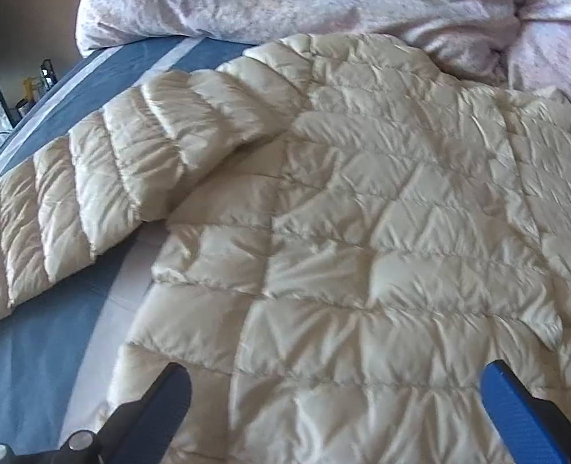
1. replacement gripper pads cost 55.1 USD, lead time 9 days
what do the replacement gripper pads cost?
The replacement gripper pads cost 55.1 USD.
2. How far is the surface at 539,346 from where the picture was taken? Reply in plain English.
Close to 16.7 cm.
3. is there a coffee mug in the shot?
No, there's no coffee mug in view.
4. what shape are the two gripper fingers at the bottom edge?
They're elongated bars with rounded ends.
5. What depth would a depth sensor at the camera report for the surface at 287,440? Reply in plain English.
About 15.0 cm.
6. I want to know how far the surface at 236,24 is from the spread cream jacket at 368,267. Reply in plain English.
~35.1 cm
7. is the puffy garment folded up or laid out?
Laid out flat
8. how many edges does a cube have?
12 edges
